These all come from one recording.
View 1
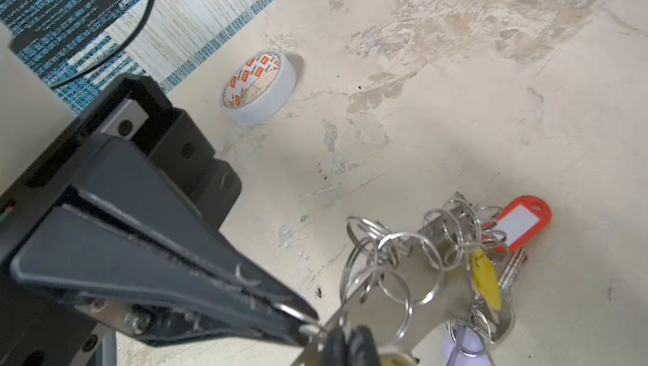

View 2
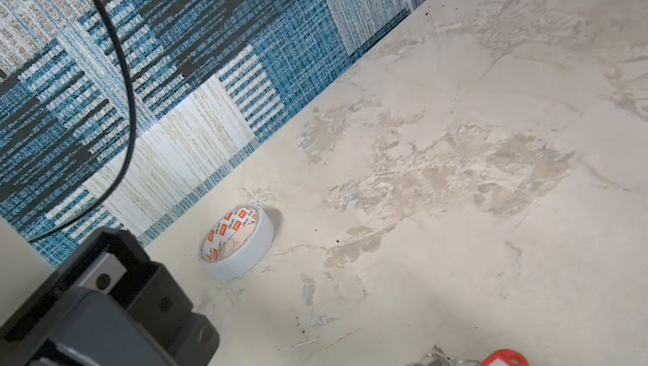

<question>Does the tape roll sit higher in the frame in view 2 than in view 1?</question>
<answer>No</answer>
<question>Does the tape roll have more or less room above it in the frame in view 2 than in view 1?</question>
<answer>More</answer>
